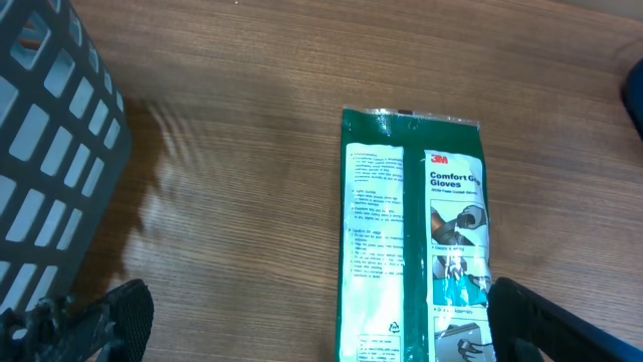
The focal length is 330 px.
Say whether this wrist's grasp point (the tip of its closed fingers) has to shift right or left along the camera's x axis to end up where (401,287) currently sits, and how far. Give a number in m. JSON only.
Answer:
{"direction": "right", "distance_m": 0.063}

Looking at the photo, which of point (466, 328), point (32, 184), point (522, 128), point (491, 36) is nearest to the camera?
point (32, 184)

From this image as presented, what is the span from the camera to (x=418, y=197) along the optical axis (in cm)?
27.9

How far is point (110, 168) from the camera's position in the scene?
240 millimetres

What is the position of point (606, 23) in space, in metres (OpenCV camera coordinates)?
(0.352, -0.197, 0.401)

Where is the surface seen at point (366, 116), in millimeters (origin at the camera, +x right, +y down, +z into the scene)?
(42, -64, 316)

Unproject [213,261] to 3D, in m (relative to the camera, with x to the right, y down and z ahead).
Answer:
(-0.087, 0.064, 0.260)

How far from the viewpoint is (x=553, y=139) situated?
33.5 centimetres

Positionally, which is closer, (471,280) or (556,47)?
(471,280)

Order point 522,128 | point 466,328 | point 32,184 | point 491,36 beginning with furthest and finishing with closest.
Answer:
point 491,36
point 522,128
point 466,328
point 32,184

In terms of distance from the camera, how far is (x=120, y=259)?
252 mm

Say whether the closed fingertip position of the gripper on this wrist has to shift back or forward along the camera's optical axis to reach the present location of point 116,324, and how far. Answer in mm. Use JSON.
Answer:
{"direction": "back", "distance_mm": 19}

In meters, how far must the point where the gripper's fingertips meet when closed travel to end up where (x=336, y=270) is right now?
0.177

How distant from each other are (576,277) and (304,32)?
350 mm

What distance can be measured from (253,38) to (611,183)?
39.2 cm

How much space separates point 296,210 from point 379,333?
0.380 feet

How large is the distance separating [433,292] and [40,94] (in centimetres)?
27.6

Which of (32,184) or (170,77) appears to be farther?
(170,77)

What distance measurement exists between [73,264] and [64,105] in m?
0.118

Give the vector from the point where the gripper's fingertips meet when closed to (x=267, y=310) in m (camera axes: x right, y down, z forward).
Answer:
(-0.042, 0.065, 0.157)

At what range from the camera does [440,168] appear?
288 millimetres

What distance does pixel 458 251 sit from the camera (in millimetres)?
265

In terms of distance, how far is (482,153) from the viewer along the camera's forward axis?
0.313m

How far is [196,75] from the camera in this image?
1.028 feet

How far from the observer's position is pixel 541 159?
12.80 inches

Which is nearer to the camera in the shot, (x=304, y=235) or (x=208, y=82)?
(x=304, y=235)

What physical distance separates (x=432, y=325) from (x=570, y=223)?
175mm
